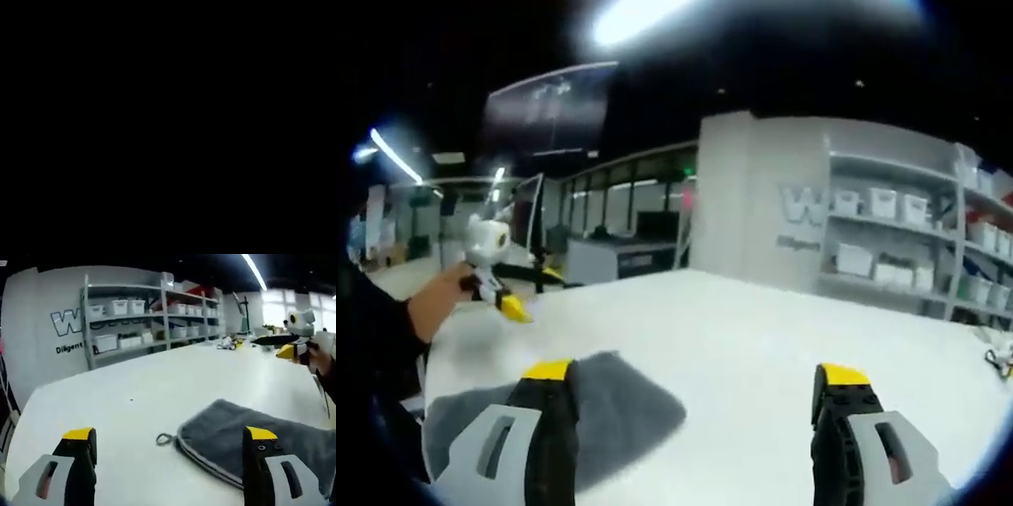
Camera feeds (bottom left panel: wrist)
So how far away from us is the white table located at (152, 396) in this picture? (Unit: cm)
About 44.1 cm
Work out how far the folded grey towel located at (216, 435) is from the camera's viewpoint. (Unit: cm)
About 22.4 cm
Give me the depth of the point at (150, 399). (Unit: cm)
About 42.2 cm
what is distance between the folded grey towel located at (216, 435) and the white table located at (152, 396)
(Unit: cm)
About 26.2 cm
